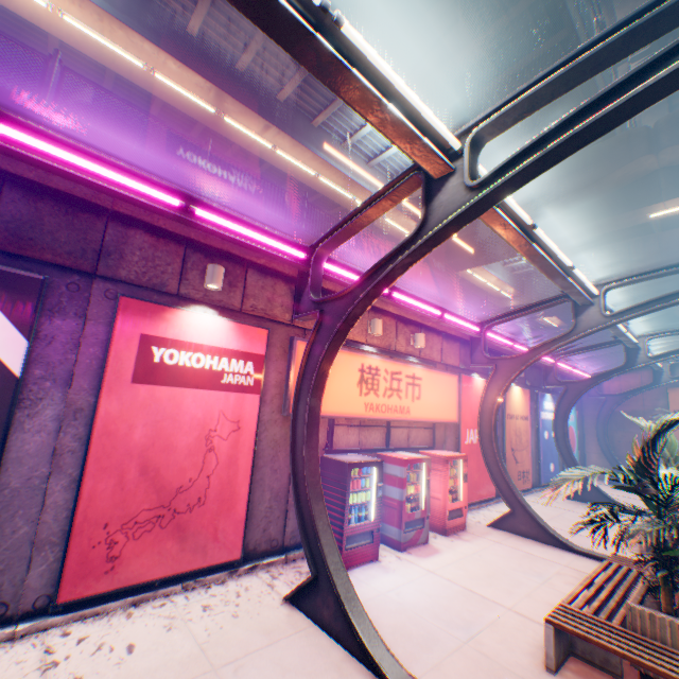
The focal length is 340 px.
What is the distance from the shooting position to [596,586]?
5.48 m

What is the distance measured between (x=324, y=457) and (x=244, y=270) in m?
4.36

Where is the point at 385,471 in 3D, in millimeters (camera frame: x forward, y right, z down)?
(8430, 1146, 3280)

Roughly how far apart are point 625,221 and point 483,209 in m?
16.3

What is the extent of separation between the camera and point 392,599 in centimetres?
574

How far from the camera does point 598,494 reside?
13.8m

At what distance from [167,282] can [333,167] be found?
12.3m

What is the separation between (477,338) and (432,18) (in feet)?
33.3

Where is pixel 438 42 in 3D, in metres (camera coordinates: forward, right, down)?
(11.56, 3.38, -10.10)

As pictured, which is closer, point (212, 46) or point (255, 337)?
point (255, 337)

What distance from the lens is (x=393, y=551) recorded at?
7730 mm

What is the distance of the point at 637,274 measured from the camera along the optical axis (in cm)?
853

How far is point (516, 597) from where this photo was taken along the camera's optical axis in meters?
6.13

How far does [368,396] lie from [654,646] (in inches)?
232

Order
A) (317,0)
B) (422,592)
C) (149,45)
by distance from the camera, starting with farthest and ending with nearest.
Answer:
(149,45) → (422,592) → (317,0)

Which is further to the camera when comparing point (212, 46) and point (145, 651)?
point (212, 46)

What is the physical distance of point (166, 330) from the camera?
570cm

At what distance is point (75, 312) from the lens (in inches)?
198

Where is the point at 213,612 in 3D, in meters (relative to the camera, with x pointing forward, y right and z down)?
(5.03, -1.86, 4.05)

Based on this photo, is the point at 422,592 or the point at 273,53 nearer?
the point at 422,592

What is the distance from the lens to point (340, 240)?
252 inches

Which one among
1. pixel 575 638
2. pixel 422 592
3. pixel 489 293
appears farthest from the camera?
pixel 489 293

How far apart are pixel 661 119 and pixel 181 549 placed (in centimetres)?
2104
